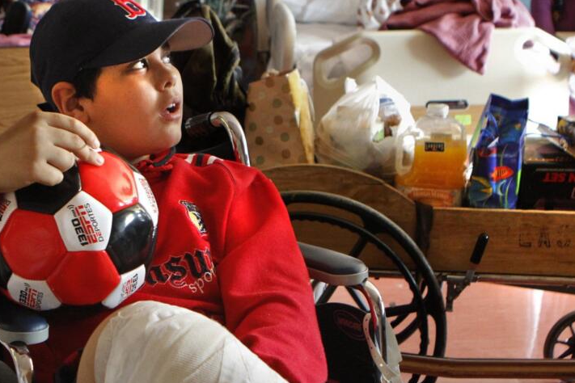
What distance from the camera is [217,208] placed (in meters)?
1.28

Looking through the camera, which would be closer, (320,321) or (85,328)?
(85,328)

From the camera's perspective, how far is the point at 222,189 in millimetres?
1293

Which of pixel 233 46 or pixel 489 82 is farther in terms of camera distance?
pixel 489 82

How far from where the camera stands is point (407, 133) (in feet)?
6.41

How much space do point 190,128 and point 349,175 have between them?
0.33m

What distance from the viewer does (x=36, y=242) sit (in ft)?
3.42

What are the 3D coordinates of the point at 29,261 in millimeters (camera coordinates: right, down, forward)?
(-281, 76, 1048)

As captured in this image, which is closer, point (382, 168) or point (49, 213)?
point (49, 213)

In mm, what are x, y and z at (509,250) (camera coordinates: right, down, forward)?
(409, 111, 1848)

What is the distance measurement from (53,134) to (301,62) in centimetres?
300

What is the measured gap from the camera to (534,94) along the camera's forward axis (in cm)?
294

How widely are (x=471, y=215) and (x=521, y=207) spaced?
115mm

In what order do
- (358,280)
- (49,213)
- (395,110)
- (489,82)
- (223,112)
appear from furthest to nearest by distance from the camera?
(489,82), (395,110), (223,112), (358,280), (49,213)

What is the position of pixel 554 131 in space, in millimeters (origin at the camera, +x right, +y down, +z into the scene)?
(567, -128, 2137)

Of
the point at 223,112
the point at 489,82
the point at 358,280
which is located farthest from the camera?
the point at 489,82

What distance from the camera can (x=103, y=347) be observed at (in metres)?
0.94

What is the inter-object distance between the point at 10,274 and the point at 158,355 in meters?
0.27

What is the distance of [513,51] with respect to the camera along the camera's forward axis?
2.89 m

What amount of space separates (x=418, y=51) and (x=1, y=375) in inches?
77.2

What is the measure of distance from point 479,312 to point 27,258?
1959 mm

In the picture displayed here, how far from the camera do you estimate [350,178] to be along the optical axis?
6.17 feet

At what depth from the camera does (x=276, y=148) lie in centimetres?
205
